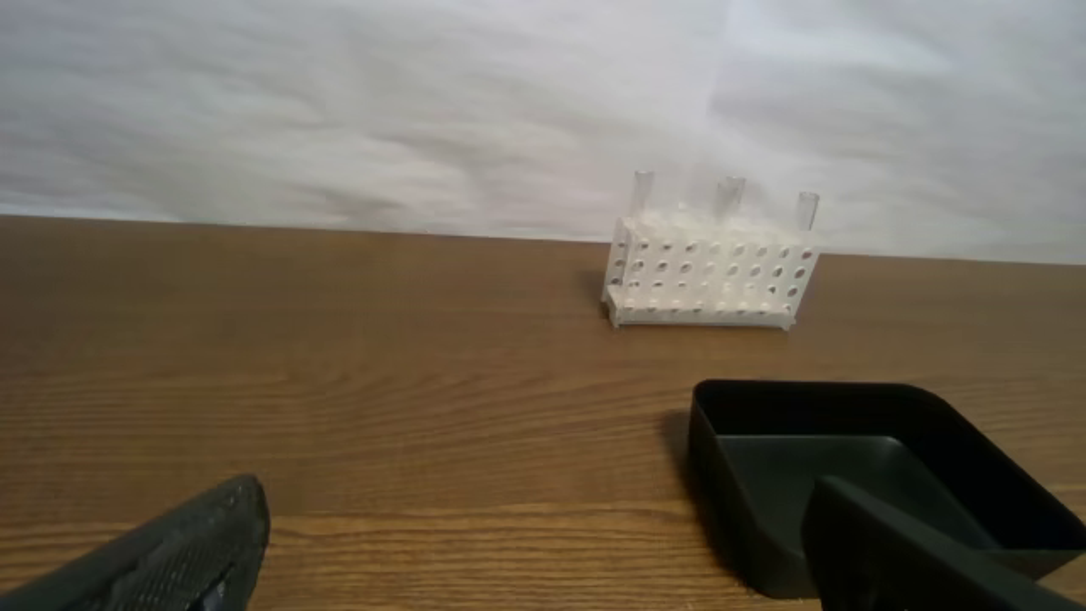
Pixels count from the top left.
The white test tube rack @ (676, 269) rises 9 centimeters from the table.
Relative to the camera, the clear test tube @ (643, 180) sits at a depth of 61 centimeters.
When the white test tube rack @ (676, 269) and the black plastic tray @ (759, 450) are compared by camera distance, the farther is the white test tube rack.
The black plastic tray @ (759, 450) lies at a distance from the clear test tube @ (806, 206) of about 41 centimeters.
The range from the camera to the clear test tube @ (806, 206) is 66 centimeters.
